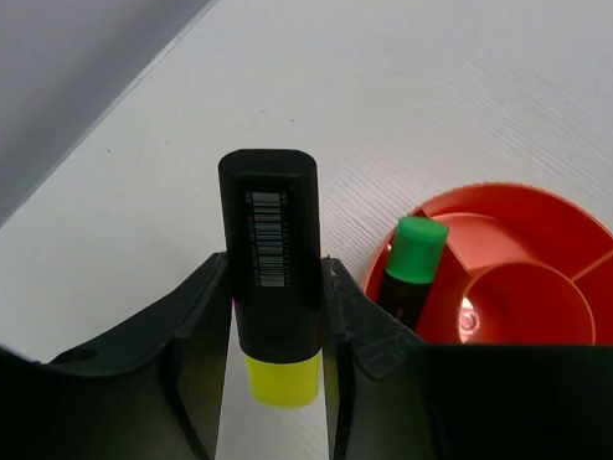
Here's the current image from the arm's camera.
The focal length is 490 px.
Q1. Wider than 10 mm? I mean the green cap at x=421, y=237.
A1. yes

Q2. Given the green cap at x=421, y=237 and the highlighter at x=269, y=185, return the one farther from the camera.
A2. green cap

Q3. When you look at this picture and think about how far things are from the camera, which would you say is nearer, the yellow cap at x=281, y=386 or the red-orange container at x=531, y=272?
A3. yellow cap

